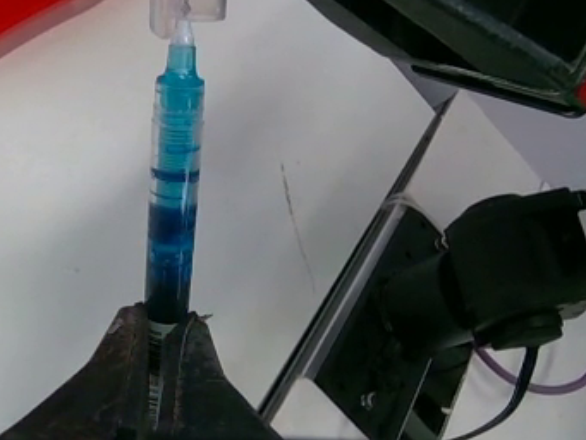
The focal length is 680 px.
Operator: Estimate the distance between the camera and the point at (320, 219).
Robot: The point at (320, 219) is at a depth of 514 mm.
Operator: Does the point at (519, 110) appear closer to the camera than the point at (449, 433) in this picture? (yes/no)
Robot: No.
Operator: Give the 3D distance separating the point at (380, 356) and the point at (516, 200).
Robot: A straight line from the point at (380, 356) to the point at (516, 200) would be 140 mm long.
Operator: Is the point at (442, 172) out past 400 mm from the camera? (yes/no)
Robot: Yes.
